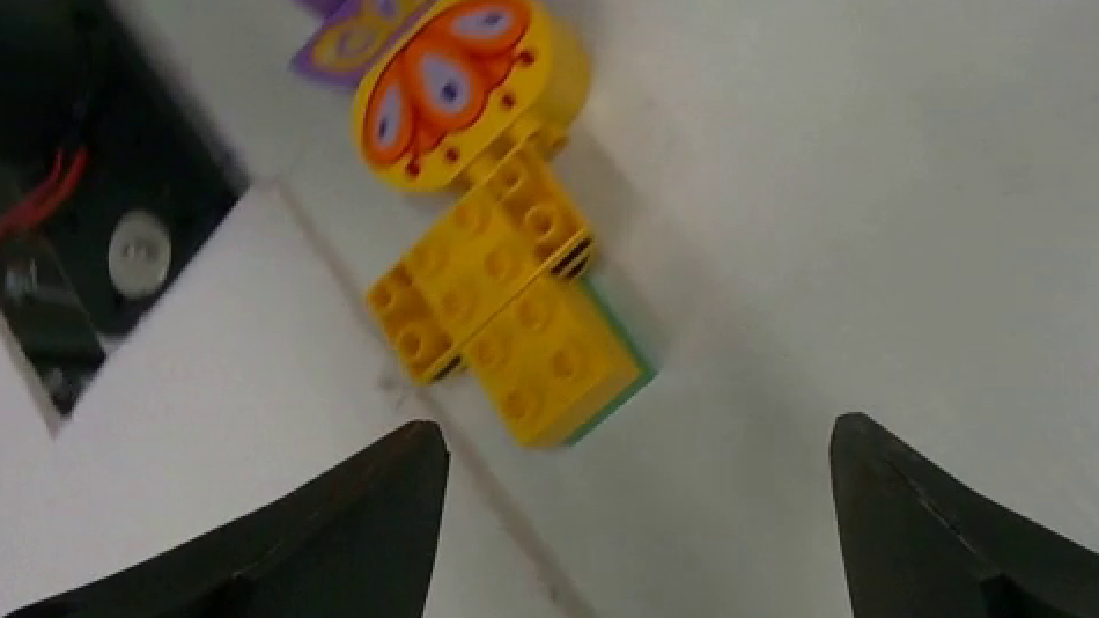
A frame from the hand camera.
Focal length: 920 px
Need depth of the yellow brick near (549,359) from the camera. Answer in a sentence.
I'd estimate 0.225 m.
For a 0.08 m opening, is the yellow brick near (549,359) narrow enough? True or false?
true
